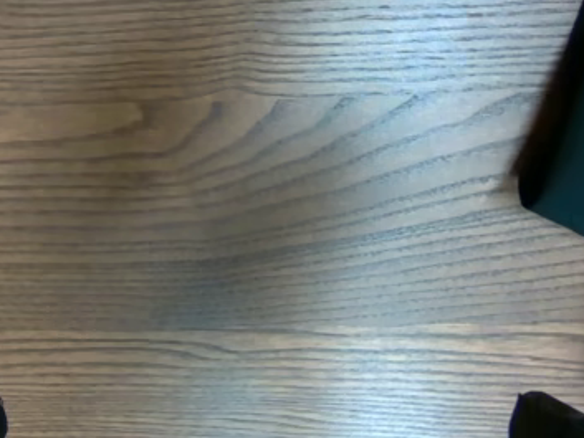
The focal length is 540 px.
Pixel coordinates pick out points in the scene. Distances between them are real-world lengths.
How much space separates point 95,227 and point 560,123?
23.6cm

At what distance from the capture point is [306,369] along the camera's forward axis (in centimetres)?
29.6

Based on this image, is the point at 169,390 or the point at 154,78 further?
the point at 169,390

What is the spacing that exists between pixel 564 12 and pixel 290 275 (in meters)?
0.178

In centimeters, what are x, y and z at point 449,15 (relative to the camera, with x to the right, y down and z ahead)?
(7.1, -9.3, 25.1)

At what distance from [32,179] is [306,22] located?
0.158 m

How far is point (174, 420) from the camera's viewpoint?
0.304 metres

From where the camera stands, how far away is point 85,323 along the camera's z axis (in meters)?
0.289

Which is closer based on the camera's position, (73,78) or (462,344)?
(73,78)

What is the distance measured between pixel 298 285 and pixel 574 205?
14.1 cm

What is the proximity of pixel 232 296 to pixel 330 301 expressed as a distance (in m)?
0.052

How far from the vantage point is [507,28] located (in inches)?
9.95

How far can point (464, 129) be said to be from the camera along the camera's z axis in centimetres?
26.4

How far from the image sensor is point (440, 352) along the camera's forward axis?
294 mm

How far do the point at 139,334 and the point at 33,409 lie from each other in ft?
0.271

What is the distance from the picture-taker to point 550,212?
0.270 meters

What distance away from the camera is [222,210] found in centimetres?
27.3

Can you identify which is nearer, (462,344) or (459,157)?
(459,157)

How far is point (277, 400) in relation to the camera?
0.301 metres

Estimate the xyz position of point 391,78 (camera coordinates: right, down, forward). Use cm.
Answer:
(4.6, -6.6, 25.8)

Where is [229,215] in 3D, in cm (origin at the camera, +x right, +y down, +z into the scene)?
(-3.3, -0.2, 27.4)
